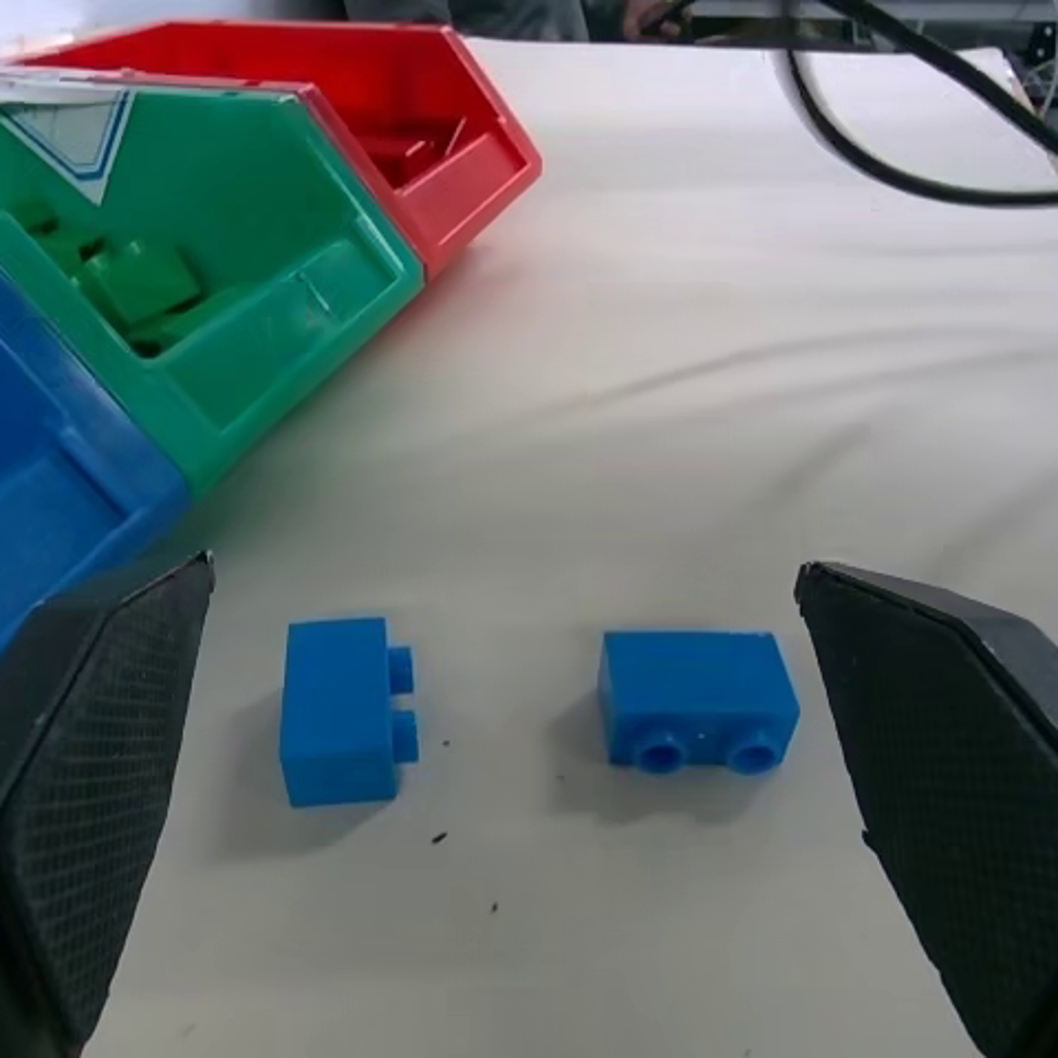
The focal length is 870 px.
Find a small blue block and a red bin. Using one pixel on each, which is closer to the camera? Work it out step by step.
Small blue block: at (684, 695), depth ≈ 15.0 cm
Red bin: at (406, 100), depth ≈ 33.9 cm
Comparison: 15.0 < 33.9
Closer: small blue block
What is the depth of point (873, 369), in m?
0.27
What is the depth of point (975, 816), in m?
0.07
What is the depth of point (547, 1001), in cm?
12.5
